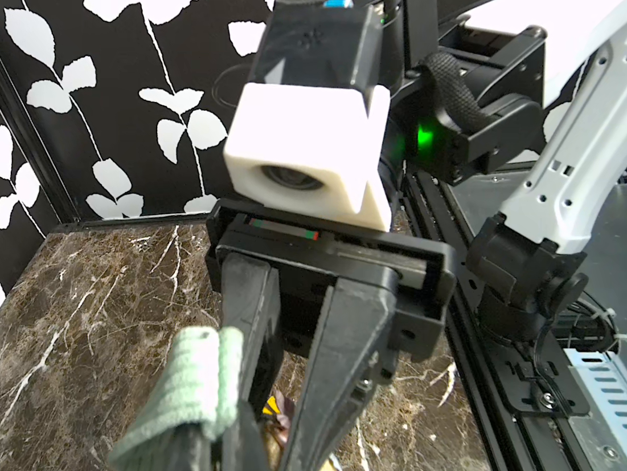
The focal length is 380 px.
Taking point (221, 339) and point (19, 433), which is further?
point (19, 433)

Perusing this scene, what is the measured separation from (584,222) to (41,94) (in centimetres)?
81.1

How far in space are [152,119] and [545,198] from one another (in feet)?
1.957

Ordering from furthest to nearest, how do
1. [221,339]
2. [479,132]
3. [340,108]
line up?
[479,132]
[340,108]
[221,339]

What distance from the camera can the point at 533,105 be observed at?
0.242 m

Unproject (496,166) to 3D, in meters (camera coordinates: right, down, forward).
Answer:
(0.097, -0.037, 0.242)

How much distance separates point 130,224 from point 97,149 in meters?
0.162

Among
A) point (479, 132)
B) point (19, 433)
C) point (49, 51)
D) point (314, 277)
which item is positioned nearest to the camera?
point (314, 277)

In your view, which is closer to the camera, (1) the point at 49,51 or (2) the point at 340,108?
(2) the point at 340,108

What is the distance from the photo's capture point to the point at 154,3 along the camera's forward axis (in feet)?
1.791

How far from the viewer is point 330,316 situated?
0.146 m

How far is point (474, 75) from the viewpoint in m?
0.238

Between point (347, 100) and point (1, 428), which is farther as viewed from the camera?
point (1, 428)

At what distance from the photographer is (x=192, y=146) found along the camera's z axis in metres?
0.716

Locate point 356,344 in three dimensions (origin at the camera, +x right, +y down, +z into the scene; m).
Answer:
(0.013, 0.034, 0.142)

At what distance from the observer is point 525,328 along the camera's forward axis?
20.07 inches

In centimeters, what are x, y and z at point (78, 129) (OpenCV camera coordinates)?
(-46.8, -19.7, 66.9)

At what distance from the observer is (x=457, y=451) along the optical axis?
1.499ft

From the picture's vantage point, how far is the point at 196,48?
598 millimetres

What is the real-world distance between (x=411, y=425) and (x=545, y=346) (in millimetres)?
182

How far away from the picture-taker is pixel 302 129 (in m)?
0.123

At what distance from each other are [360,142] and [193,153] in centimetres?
66.7

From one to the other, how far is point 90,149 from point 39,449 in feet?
1.676
